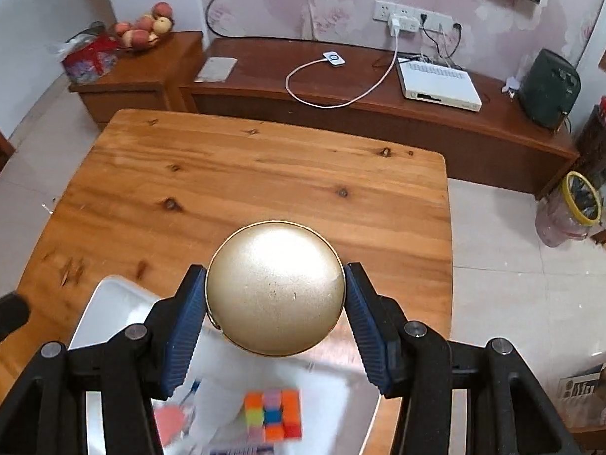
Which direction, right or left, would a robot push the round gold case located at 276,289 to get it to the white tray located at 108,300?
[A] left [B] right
A
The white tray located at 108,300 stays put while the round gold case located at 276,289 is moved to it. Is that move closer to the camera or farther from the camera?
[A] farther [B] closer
A
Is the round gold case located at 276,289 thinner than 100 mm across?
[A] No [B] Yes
B
